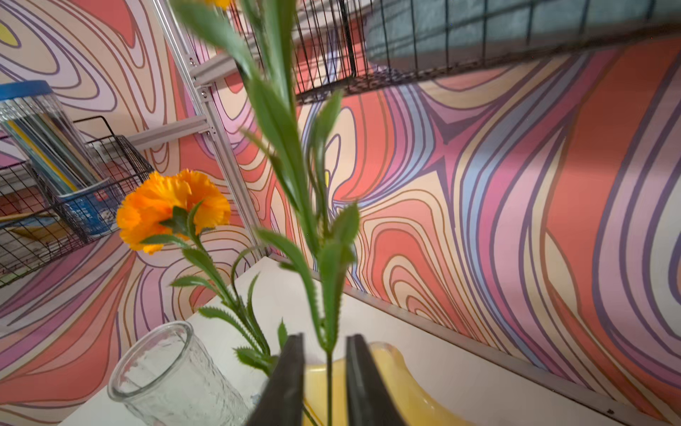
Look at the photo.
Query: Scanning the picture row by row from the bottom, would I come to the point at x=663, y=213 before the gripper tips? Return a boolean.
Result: False.
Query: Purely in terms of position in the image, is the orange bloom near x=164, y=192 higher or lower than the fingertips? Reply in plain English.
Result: The orange bloom near x=164, y=192 is higher in the image.
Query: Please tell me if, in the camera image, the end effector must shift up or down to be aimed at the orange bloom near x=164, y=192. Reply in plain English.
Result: Pointing the TCP at the orange bloom near x=164, y=192 means moving it in the image up.
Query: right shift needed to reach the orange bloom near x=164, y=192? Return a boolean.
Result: False
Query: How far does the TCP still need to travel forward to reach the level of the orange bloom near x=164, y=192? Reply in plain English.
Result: In the pointing direction, the distance still to close between the jaws and the orange bloom near x=164, y=192 is 9.3 centimetres.
